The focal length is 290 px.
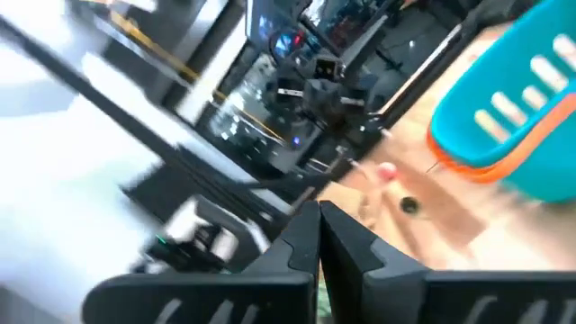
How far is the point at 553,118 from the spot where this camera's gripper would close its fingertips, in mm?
200

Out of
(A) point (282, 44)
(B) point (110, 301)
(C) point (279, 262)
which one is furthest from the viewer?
(A) point (282, 44)

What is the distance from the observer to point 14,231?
2625mm

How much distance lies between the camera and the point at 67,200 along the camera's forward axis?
9.272 feet

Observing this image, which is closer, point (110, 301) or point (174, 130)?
point (110, 301)

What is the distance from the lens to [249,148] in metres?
3.778

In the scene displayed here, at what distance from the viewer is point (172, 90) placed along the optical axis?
356.3 centimetres

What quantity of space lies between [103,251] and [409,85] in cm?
314.9

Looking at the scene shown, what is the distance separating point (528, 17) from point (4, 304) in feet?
13.480

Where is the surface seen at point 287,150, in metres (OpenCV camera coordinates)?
(-0.028, -0.059, 1.442)

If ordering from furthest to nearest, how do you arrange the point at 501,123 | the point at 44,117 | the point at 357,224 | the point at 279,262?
the point at 44,117 → the point at 501,123 → the point at 357,224 → the point at 279,262

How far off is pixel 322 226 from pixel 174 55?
3855 millimetres

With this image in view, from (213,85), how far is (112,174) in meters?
1.516

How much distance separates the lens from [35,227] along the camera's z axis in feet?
8.731

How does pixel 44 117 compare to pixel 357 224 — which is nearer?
pixel 357 224

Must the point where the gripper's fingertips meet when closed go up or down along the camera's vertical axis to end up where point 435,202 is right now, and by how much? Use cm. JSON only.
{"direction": "down", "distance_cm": 3.7}

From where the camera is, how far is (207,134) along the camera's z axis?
3.732m

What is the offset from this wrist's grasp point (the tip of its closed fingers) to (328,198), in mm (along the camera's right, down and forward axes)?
(62, 56, 506)

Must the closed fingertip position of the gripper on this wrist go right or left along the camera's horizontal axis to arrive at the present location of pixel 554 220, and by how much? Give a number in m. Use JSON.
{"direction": "right", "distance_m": 0.220}

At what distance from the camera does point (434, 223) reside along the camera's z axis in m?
0.376

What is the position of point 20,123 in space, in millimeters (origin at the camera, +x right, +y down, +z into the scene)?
(-2743, -392, 2901)

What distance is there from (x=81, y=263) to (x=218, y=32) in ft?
9.207

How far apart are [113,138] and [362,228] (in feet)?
12.697

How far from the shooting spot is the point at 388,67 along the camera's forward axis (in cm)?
344.9

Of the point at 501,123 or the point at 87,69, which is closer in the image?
the point at 501,123

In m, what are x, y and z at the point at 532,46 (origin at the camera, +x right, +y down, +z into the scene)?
(0.266, -0.130, 0.322)

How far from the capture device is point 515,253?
0.264 meters
